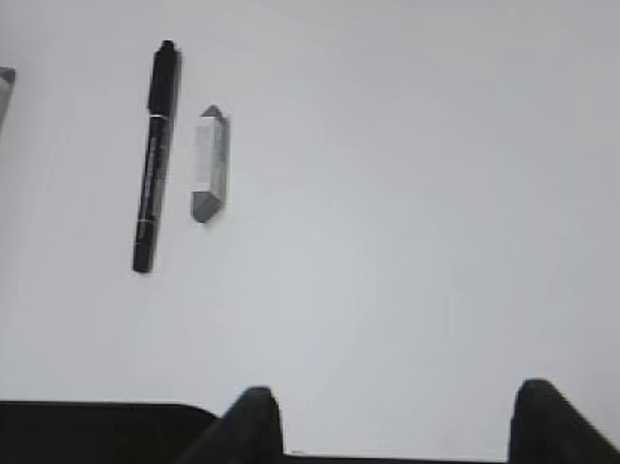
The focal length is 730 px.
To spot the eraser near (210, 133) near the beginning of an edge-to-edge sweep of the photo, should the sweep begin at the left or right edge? left
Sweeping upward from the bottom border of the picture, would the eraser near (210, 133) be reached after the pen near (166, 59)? no
